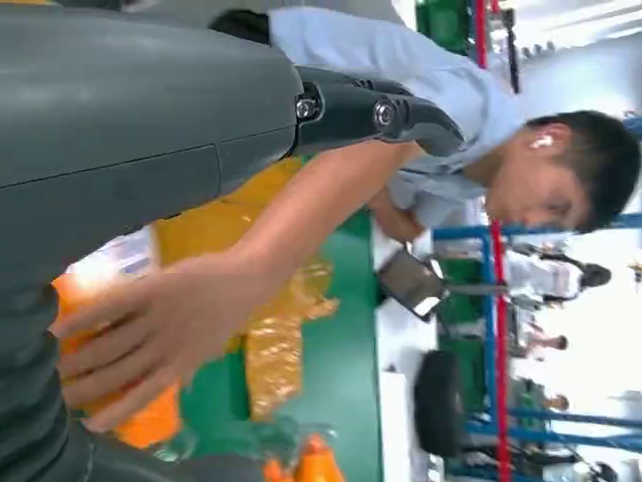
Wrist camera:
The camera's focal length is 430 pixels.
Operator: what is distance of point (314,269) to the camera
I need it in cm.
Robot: ~65.6 cm
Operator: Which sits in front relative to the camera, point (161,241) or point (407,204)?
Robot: Point (161,241)
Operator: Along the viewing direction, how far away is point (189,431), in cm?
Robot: ~43.6 cm
